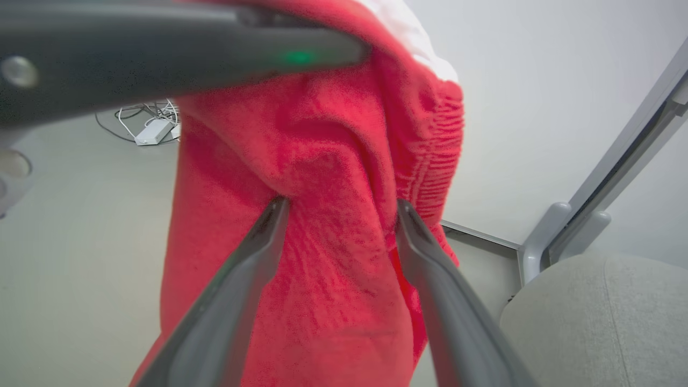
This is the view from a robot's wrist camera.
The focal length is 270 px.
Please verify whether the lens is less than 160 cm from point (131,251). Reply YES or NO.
YES.
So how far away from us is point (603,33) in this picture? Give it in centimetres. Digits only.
38.3
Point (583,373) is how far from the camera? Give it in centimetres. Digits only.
25.2
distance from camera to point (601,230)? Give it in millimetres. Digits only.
558
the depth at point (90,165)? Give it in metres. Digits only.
0.954
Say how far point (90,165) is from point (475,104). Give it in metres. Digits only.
1.289
